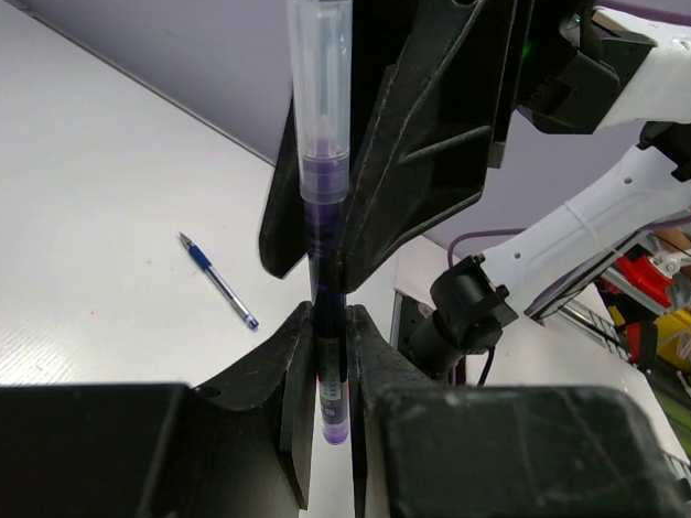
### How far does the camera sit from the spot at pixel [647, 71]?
0.246 m.

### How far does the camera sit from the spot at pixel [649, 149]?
0.393 m.

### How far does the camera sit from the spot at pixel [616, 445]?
0.031 m.

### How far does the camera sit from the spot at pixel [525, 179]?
0.707 m.

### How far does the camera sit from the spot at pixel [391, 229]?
0.116 m.

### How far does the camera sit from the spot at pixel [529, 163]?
0.692 m.

